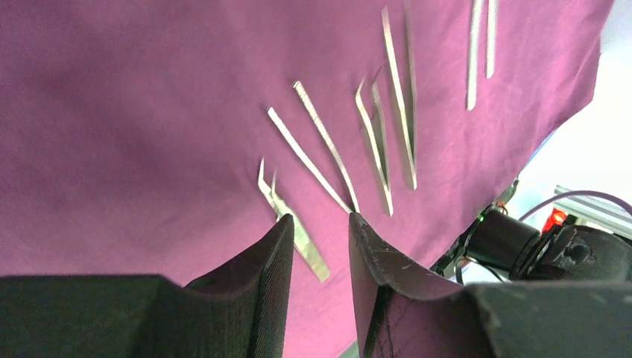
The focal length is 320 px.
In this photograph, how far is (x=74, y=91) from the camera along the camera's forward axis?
95 mm

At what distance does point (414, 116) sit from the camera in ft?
0.694

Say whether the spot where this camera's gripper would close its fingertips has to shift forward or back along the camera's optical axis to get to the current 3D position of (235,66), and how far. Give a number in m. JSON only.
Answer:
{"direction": "back", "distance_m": 0.025}

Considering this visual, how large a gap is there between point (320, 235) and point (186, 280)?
0.273 feet

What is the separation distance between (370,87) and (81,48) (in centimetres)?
12.9

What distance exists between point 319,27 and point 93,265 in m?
0.132

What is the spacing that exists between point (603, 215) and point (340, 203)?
0.644 m

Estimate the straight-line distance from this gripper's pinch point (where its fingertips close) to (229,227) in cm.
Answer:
4.5

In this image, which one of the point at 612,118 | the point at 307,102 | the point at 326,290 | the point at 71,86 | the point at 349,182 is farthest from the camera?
the point at 612,118

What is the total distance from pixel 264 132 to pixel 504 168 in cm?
31.9

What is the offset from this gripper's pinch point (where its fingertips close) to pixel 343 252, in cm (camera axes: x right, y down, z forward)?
(1.6, 3.4, 8.4)

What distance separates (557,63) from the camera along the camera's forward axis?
0.350 m

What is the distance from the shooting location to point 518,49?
10.88 inches

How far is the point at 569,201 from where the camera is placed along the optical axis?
0.627m

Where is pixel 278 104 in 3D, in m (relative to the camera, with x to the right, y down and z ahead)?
(-0.019, -0.033, 0.144)

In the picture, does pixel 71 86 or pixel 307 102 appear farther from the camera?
pixel 307 102

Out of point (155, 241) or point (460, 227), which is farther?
point (460, 227)

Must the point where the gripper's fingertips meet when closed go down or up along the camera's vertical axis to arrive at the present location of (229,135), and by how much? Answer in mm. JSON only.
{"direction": "up", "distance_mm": 38}

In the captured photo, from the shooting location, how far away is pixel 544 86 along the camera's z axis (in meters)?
0.357

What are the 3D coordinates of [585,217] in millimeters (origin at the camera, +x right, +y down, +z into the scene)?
(511, 74, 616)

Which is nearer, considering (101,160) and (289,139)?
(101,160)

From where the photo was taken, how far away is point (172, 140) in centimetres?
12.0

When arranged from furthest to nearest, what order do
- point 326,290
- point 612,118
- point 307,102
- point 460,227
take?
point 612,118
point 460,227
point 326,290
point 307,102

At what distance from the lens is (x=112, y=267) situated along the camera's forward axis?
126 mm

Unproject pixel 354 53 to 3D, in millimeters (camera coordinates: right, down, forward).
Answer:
(16, -62, 159)

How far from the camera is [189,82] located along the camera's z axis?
4.55 inches

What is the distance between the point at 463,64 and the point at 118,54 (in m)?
0.215
